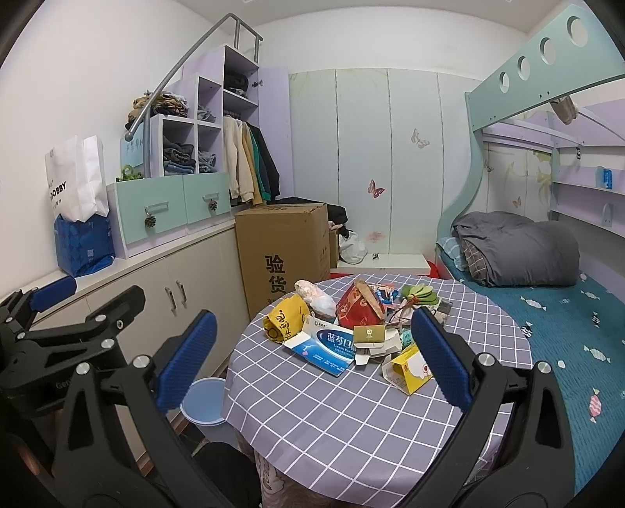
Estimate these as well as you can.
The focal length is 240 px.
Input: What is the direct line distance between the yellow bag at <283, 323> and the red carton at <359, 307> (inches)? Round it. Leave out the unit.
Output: 5
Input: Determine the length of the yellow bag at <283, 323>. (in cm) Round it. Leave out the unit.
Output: 9
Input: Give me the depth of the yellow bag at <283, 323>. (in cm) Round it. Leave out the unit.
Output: 39
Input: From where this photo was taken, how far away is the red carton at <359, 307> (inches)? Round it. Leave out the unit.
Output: 16
